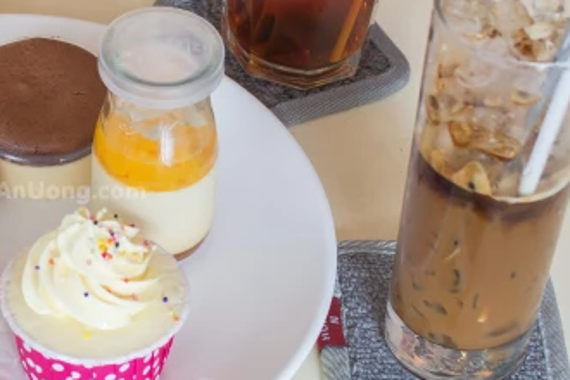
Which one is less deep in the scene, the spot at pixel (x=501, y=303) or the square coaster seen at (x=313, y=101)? I'd say the spot at pixel (x=501, y=303).
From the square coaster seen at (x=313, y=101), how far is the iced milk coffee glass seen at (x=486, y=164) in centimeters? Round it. I get 17cm.
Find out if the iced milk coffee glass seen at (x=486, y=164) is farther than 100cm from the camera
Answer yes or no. No.
